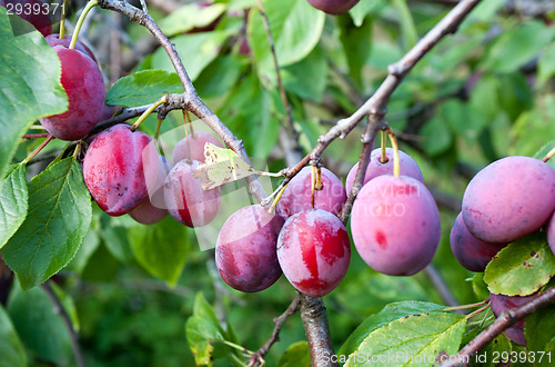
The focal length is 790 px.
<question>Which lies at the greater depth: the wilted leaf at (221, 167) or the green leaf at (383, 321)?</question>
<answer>green leaf</answer>
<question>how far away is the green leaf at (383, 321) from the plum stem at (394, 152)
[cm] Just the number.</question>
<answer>11.2</answer>
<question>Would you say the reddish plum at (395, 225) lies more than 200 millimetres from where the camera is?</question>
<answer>Yes</answer>
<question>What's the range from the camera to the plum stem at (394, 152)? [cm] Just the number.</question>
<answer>31.1</answer>
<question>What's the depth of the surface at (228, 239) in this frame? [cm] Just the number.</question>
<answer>33.7</answer>
